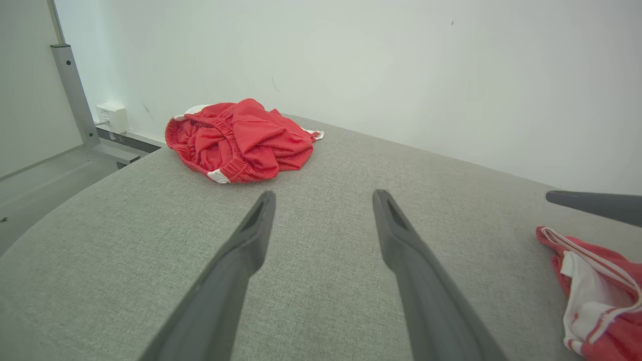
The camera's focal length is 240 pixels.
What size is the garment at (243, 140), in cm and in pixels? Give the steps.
Real size ≈ 21.8 cm
Edges: (175, 150), (317, 131)
Size in the image = √((317 - 175)² + (150 - 131)²) = 143 px
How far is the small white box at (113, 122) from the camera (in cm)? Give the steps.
Real size ≈ 9.3 cm
Edges: (113, 104), (113, 132)
Size in the image = 132 - 104 = 28 px
Distance from the camera = focal length · real size / size in the image = 240 · 9.3 / 28 = 79.7 cm
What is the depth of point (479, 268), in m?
0.238
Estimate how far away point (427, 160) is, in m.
0.422
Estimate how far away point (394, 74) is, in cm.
58.5
